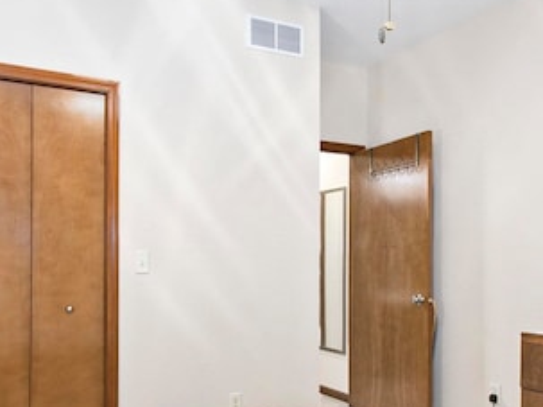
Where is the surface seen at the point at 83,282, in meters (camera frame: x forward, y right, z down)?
(2.58, -0.96, 0.40)

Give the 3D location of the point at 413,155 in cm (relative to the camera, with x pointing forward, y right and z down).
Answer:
(384, 96, -32)

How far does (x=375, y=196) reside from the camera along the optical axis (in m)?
4.18

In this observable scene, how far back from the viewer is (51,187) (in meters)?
2.54

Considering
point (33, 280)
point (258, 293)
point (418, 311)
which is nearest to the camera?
point (33, 280)

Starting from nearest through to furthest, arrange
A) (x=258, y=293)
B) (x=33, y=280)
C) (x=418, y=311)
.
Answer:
(x=33, y=280) < (x=258, y=293) < (x=418, y=311)

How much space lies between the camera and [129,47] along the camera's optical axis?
2809mm

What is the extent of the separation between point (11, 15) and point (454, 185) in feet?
9.46

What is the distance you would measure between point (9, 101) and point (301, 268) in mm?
1849

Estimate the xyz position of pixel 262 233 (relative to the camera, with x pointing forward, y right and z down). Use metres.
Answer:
(3.12, -0.06, 0.19)

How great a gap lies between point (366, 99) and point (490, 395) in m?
2.39

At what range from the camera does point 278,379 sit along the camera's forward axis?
3.06 m

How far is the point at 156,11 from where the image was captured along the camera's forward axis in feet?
9.56

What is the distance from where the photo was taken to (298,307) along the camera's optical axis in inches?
126

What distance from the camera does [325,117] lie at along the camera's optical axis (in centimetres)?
425

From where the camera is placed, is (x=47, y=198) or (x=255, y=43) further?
(x=255, y=43)

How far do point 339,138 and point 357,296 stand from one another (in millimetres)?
1263

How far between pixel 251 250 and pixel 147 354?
2.76 feet

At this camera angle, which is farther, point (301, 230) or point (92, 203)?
point (301, 230)

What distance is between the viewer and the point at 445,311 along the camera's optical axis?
12.3ft

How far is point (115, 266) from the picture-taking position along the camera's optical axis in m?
2.63

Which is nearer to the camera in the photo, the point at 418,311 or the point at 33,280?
the point at 33,280

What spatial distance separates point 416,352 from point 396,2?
2251mm
